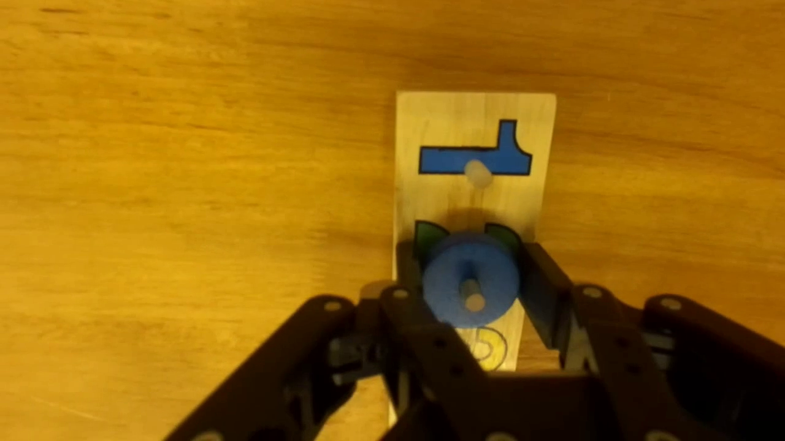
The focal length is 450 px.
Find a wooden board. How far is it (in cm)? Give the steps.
Pixel: (448, 120)
Edge pixels: (396, 167), (546, 169)
Size in the image = √((546 - 396)² + (169 - 167)²) = 150 px
Actual size ≈ 5.4 cm
Distance = focal length × actual size / size in the image = 450 × 5.4 / 150 = 16.2 cm
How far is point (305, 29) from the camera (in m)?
0.15
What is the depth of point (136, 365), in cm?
19.9
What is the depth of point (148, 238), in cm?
17.6
